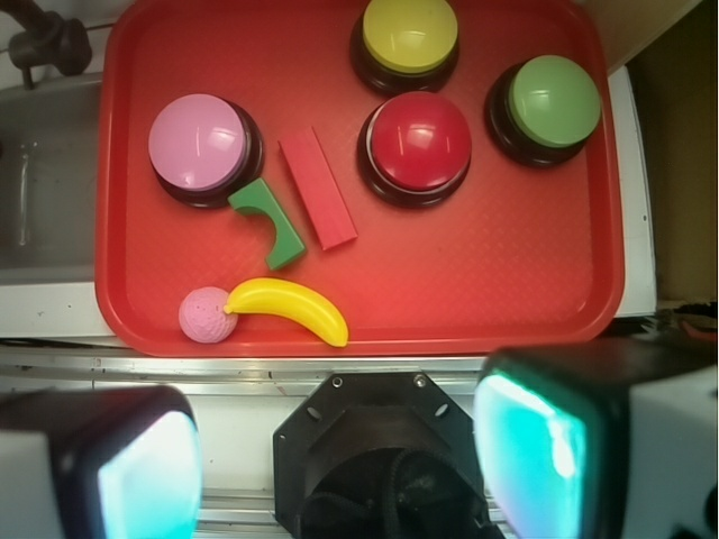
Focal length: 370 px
* **viewer distance to the green button located at (x=551, y=102) (m):** 0.27
* **the arch block located at (x=279, y=217)–the green button located at (x=551, y=102) distance (m):** 0.22
* **range the spot at pixel (x=461, y=174) to the spot at pixel (x=272, y=330) (m):** 0.18
* **d(the spot at pixel (x=265, y=63), the spot at pixel (x=37, y=67)) (m):** 0.20
* **the arch block located at (x=279, y=217) depth (m):** 0.26
* **the spot at pixel (x=409, y=308) to the spot at pixel (x=563, y=310) straight line (m):** 0.13
